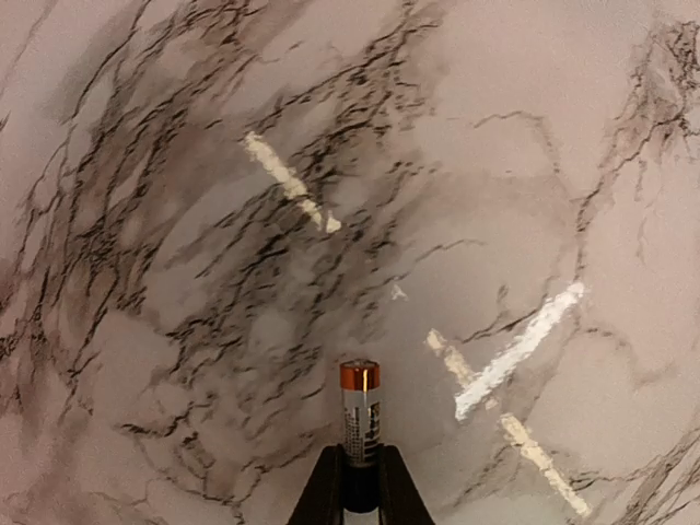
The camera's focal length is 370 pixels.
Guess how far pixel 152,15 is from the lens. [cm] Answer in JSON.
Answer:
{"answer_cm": 9.5}
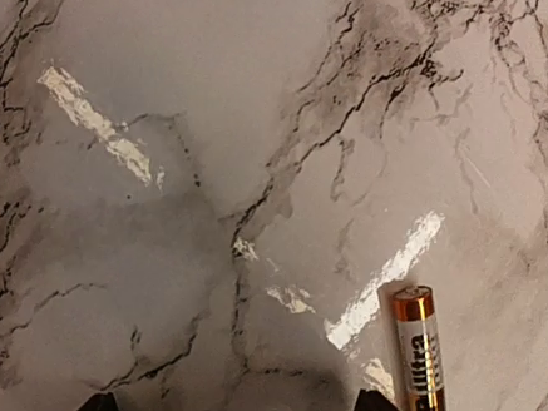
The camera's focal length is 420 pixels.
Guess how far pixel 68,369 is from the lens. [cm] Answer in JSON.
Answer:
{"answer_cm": 9.2}
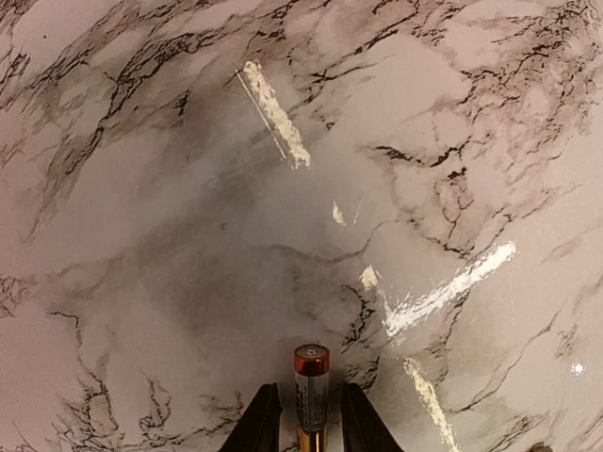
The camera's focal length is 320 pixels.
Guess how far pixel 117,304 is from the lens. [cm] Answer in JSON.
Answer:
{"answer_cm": 9.1}
